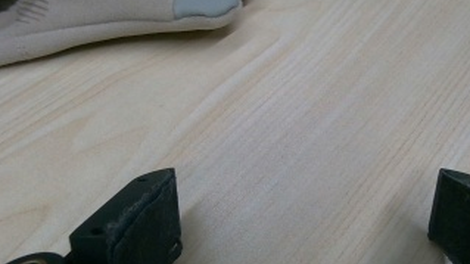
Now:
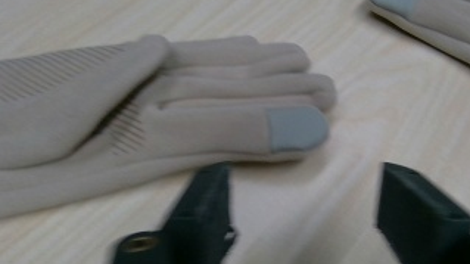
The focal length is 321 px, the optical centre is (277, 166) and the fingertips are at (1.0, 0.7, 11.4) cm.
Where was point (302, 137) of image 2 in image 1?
[209, 4]
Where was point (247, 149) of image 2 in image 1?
[151, 14]
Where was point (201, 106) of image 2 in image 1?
out of view
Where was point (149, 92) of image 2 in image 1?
out of view
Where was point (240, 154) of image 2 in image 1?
[144, 21]
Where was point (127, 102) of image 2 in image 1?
out of view
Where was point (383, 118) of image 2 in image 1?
[306, 8]
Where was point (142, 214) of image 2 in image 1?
[40, 86]
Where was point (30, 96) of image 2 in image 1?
out of view
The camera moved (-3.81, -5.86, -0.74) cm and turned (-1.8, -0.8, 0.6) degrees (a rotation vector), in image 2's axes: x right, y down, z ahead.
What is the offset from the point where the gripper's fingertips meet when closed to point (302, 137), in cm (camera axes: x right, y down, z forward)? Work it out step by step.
Same point in image 1: (209, 4)
Lens distortion: small
With the camera's turn undone = (209, 4) rotated by (1.8, 0.8, -0.6) degrees = (211, -8)
Shift in y = -8 - 137 = -145 px
Pixels from centre = -8 - 166 = -174 px
Depth = (focal length · move down - pixels from centre · move ahead) / shift = (321 · (-5.86) - (-174) · (-0.74)) / (-145) = (-1881.06 - 128.76) / (-145) = -2009.82 / (-145) = 13.9 cm
Right of the camera = (x - centre x) · depth / focal length = (302 - 277) · 13.9 / 321 = 1.1 cm
Down from the camera = (y - centre y) · depth / focal length = (137 - 166) · 13.9 / 321 = -1.3 cm
Offset = (right, down, depth) - fingertips = (1.1, -1.3, 13.9) - (1.0, 0.7, 11.4) = (0.1, -2.0, 2.5) cm
Would closing now pinch that exact spot? no
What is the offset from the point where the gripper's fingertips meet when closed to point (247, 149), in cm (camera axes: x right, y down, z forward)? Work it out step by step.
Same point in image 1: (151, 14)
Lens distortion: small
With the camera's turn undone = (151, 14) rotated by (1.8, 0.8, -0.6) degrees = (153, 4)
Shift in y = 4 - 149 = -145 px
Pixels from centre = 4 - 166 = -162 px
Depth = (focal length · move down - pixels from centre · move ahead) / shift = (321 · (-5.86) - (-162) · (-0.74)) / (-145) = (-1881.06 - 119.88) / (-145) = -2000.94 / (-145) = 13.8 cm
Right of the camera = (x - centre x) · depth / focal length = (247 - 277) · 13.8 / 321 = -1.3 cm
Down from the camera = (y - centre y) · depth / focal length = (149 - 166) · 13.8 / 321 = -0.7 cm
Offset = (right, down, depth) - fingertips = (-1.3, -0.7, 13.8) - (1.0, 0.7, 11.4) = (-2.3, -1.4, 2.4) cm
Would closing now pinch that exact spot? no
